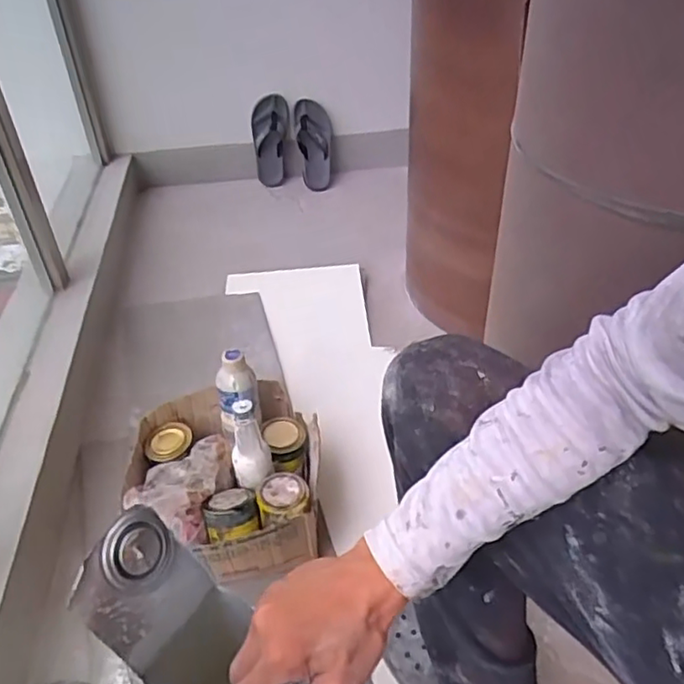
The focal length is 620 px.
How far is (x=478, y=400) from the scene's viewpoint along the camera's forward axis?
49.3cm

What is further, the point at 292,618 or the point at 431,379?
the point at 431,379

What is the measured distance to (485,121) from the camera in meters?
1.35

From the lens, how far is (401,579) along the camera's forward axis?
408mm

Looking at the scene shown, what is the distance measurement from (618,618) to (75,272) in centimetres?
115.3

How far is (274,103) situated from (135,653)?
1.60m

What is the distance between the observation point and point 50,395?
1.04 m

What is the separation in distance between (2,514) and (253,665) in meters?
0.58

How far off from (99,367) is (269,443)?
1.280 feet

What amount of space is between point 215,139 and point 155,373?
51.84 inches

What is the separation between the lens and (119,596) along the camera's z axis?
1.691 ft

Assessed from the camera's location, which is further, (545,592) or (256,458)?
(256,458)

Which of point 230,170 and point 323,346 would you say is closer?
point 323,346

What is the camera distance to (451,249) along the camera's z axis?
3.822 feet

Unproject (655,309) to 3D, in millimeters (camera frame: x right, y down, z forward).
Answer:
(192, -20, 382)

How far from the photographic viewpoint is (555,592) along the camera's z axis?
468 millimetres

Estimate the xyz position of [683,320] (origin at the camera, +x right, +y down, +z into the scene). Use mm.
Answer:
(195, -12, 357)

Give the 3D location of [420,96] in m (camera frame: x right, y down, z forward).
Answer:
(0.155, -0.487, 1.238)

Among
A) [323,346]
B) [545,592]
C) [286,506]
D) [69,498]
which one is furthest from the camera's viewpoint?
[323,346]

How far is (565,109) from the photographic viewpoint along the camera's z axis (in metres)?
0.62

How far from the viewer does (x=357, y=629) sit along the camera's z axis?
396 millimetres

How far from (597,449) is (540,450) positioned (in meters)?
0.04

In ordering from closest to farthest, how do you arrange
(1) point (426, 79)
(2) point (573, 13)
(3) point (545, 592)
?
(3) point (545, 592), (2) point (573, 13), (1) point (426, 79)
